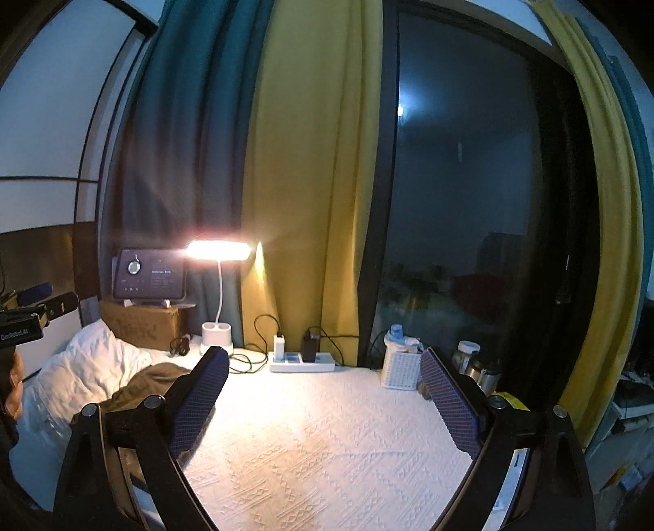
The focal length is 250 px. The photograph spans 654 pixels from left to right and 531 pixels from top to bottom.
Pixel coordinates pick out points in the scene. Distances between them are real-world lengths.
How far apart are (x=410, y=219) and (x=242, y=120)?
0.541m

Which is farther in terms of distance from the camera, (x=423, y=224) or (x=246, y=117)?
(x=423, y=224)

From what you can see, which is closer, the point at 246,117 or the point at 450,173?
the point at 246,117

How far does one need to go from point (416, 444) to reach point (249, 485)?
33.5cm

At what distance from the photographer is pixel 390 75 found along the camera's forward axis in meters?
0.519

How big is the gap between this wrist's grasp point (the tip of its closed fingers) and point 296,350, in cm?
63.7

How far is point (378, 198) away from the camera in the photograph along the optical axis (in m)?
0.630

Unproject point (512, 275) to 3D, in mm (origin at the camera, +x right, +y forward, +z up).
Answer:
(687, 745, 16)

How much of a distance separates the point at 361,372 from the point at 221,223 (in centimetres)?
57.3

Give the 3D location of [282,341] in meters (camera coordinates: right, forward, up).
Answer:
(-0.119, 0.673, -0.171)

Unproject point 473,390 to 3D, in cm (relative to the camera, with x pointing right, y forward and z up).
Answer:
(5.3, 7.3, -4.0)

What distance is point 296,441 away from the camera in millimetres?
416

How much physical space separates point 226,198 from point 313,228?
244 mm

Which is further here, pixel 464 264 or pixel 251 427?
pixel 464 264

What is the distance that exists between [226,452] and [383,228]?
0.646 metres

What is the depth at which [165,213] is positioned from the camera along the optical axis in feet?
2.201

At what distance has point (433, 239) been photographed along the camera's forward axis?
0.692 m

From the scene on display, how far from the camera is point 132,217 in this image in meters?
0.650

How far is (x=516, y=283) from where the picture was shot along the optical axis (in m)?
0.755

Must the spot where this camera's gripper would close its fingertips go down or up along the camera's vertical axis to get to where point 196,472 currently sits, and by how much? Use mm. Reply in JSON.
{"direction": "down", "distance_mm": 286}

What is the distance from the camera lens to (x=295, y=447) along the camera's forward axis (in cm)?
40.0

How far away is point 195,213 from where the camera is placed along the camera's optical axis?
2.007 feet

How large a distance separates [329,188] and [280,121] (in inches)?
8.44

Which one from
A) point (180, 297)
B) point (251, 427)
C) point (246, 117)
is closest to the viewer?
point (251, 427)

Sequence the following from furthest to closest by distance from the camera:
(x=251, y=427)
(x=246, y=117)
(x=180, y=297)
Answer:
1. (x=180, y=297)
2. (x=246, y=117)
3. (x=251, y=427)

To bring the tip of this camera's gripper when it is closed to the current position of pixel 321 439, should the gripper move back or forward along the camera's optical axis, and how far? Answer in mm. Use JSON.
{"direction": "forward", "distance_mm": 302}

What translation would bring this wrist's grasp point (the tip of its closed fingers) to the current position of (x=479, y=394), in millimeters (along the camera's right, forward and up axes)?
(53, -59, -4)
